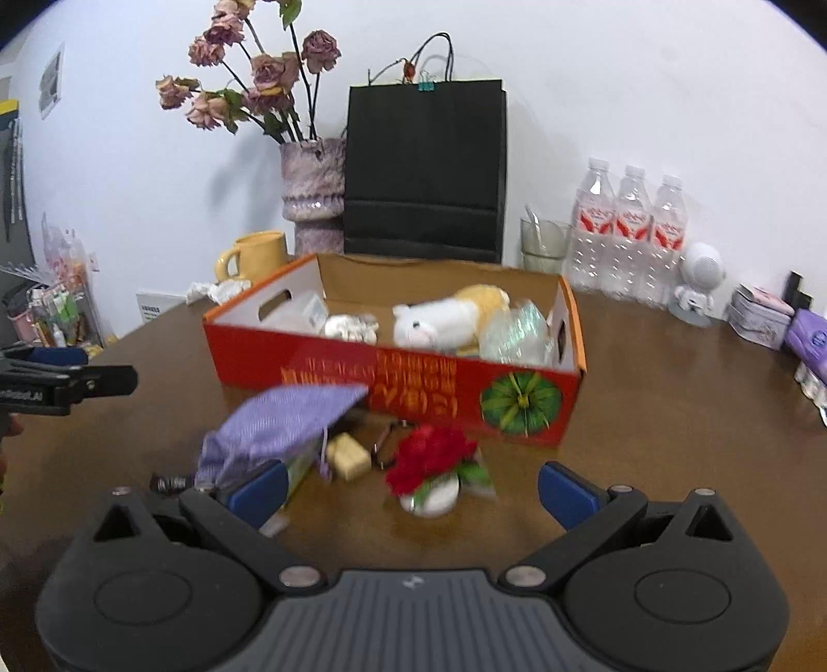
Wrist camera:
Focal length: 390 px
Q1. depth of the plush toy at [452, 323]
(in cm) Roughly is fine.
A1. The camera is separated from the plush toy at [452, 323] by 36 cm.

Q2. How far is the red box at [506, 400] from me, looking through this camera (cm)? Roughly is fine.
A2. The camera sees the red box at [506, 400] at a depth of 27 cm.

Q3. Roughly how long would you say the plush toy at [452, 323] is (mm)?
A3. Taking its longest dimension, the plush toy at [452, 323] measures about 118 mm.

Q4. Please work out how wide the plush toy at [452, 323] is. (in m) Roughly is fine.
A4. The width of the plush toy at [452, 323] is 0.05 m.

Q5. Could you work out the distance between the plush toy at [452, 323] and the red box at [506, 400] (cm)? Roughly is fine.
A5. A string stretched from the plush toy at [452, 323] to the red box at [506, 400] would measure 12 cm.

